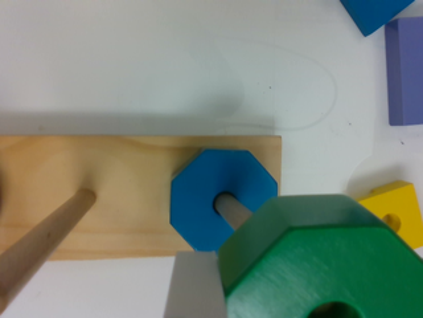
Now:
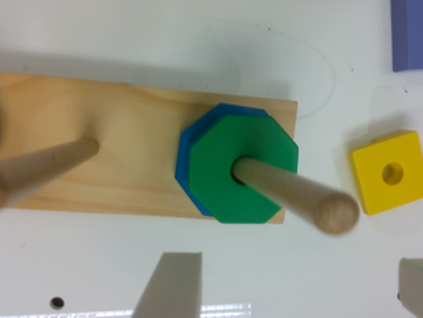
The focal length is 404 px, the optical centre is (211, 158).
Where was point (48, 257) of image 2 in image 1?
[49, 304]
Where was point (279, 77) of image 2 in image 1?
[274, 127]
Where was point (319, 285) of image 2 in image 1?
out of view
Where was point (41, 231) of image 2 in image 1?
[43, 278]
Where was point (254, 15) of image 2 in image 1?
[249, 69]
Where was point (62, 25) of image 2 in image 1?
[64, 82]
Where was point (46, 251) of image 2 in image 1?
[48, 298]
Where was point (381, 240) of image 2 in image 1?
hidden
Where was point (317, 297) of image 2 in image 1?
out of view
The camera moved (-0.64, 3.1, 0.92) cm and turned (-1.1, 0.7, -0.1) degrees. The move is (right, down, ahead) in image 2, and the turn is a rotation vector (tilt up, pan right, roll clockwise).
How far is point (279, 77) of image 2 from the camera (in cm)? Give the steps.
In image 1: (274, 127)
Lens distortion: small
Without the rotation = (274, 127) rotated by (1.1, -0.7, 0.1) degrees = (269, 119)
Disparity in y = 119 - 77 = 42 px
Pixels from centre = 119 - 158 = -39 px
Depth = (focal length × move down - pixels from centre × move ahead) / disparity = (404 × 3.1 - (-39) × 0.92) / 42 = (1252.4 - (-35.88)) / 42 = 1288.28 / 42 = 30.7 cm
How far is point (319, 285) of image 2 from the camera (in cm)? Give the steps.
In image 1: out of view, so can't triangulate
Depth ≈ 32.8 cm
